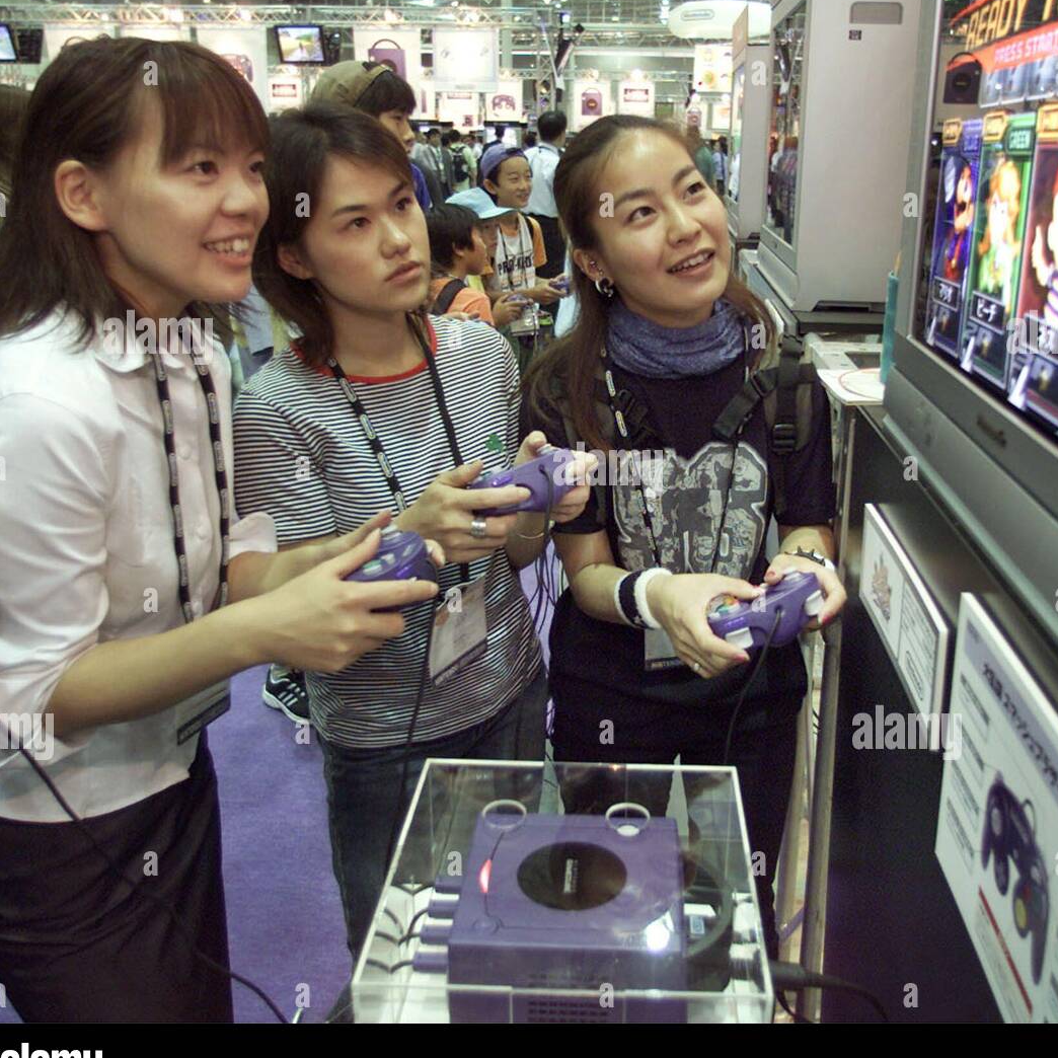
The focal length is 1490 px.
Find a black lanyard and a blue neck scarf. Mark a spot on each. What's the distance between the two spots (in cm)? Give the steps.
Black lanyard: pixel (174, 484), depth ≈ 146.0 cm
Blue neck scarf: pixel (674, 345), depth ≈ 177.2 cm
Difference across the image ≈ 53.2 cm
Depth difference = 177.2 - 146.0 = 31.2 cm
Straight-line distance = √(difference across the image² + depth difference²) = √(53.2² + 31.2²) = 61.7 cm
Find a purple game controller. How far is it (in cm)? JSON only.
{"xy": [766, 610], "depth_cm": 145.2}
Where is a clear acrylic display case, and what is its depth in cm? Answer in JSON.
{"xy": [567, 902], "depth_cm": 113.0}
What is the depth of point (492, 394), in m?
1.853
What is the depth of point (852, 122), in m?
2.367
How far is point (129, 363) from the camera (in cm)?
141.5
